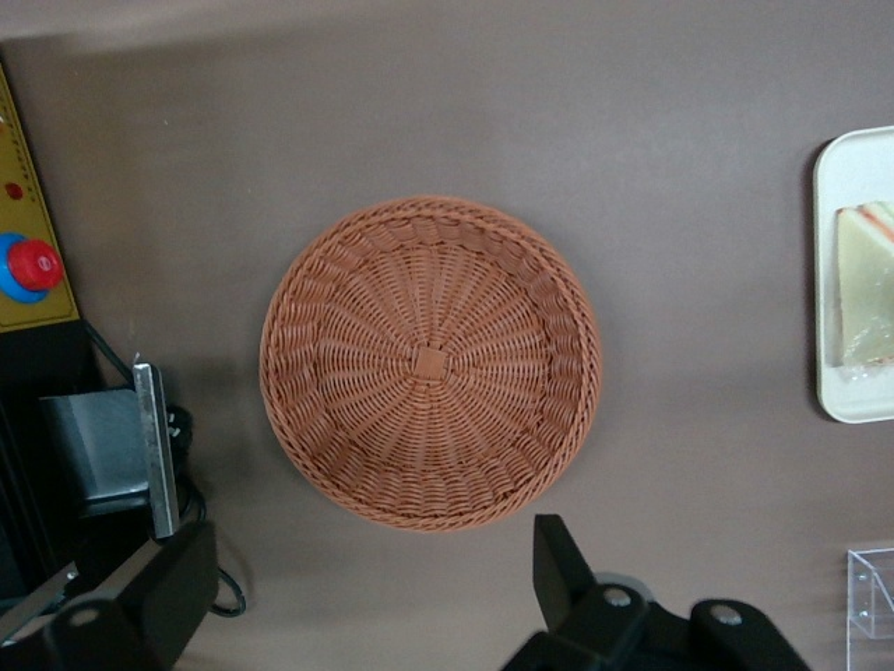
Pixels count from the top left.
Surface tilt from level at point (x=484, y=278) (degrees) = 5 deg
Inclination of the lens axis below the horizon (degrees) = 81 deg
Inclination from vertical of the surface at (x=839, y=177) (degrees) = 90 deg
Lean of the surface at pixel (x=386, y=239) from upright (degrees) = 34 deg
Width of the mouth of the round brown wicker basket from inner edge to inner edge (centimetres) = 27.4 centimetres
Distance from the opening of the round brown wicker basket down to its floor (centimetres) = 4.8 centimetres
